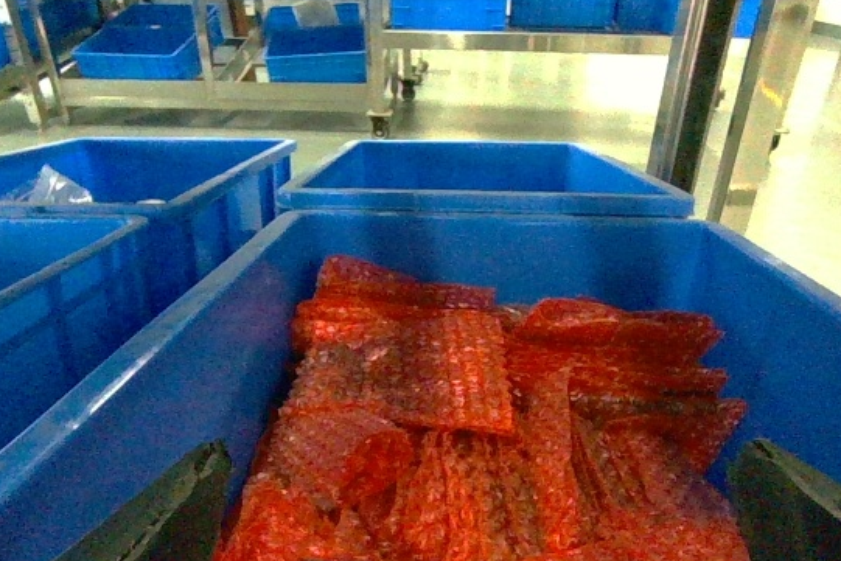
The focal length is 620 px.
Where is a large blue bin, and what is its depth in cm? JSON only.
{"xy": [375, 176], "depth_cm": 93.5}
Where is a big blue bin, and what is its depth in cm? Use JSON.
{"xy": [818, 370], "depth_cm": 33.1}
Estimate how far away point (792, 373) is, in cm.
35.4
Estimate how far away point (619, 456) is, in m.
0.377
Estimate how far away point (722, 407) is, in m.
0.408
